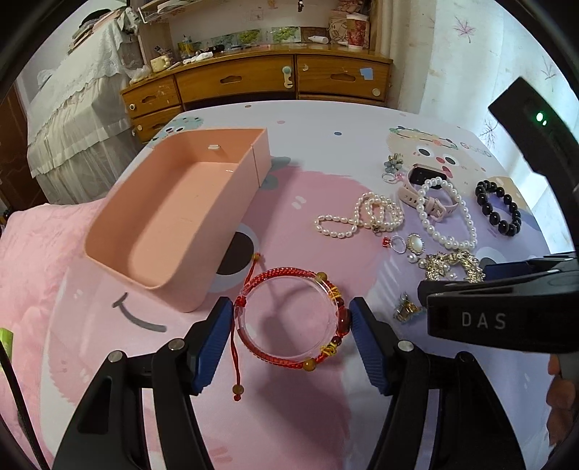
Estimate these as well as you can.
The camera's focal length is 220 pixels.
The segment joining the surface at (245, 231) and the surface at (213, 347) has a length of 0.120 m.
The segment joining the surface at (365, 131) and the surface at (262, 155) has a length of 0.177 m.
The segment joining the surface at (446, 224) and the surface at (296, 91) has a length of 0.762 m.
